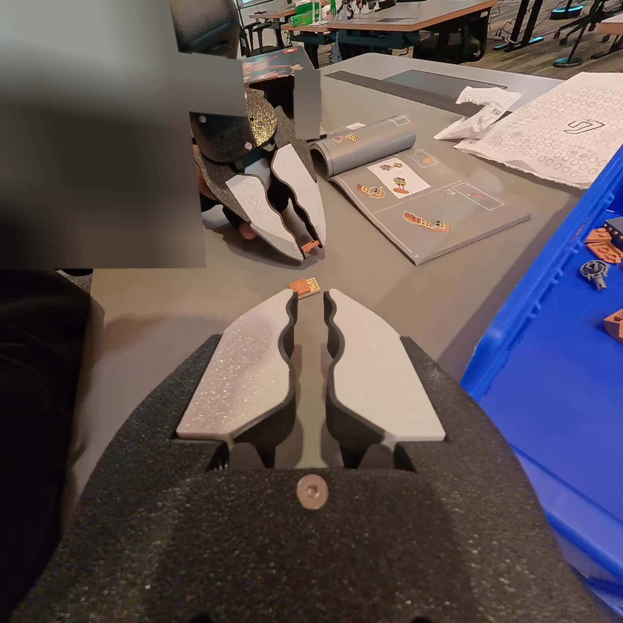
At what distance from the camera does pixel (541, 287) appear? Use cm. 9.1 cm
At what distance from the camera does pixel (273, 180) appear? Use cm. 23.7 cm
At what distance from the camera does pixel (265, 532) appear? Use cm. 4.4 cm
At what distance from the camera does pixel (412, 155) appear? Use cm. 33.3 cm
